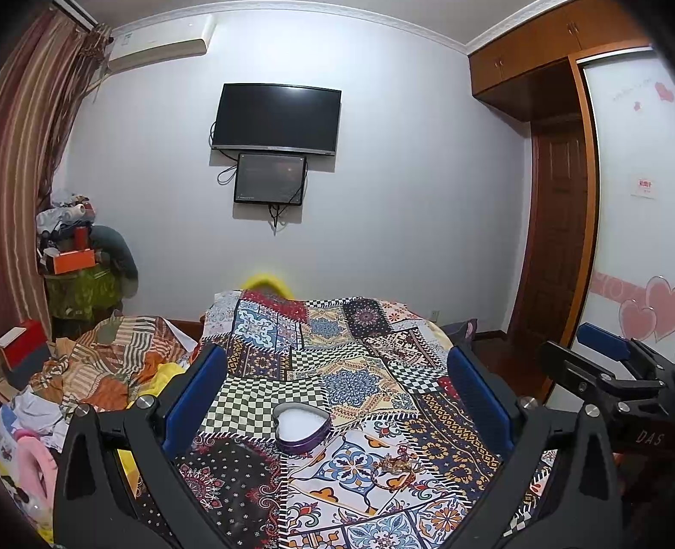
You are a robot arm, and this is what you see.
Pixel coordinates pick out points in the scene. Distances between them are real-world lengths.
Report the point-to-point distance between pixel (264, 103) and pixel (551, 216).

Around 2.16 m

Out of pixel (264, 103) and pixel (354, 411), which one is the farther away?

Pixel (264, 103)

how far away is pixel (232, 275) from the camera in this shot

Around 1.50 m

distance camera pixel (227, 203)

Around 1.40 m

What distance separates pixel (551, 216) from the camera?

Around 1.50 m

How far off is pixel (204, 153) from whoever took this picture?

Around 1.30 m

